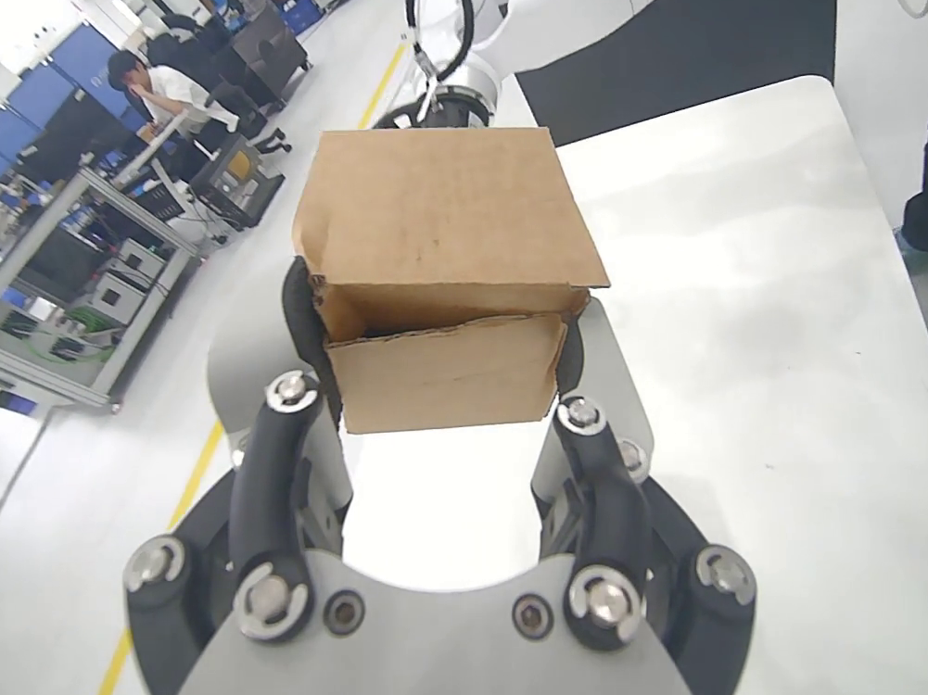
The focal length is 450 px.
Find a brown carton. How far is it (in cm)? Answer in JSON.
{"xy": [450, 253], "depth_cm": 11.3}
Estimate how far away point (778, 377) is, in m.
0.394
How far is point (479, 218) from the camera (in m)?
0.123
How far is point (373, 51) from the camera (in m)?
3.810
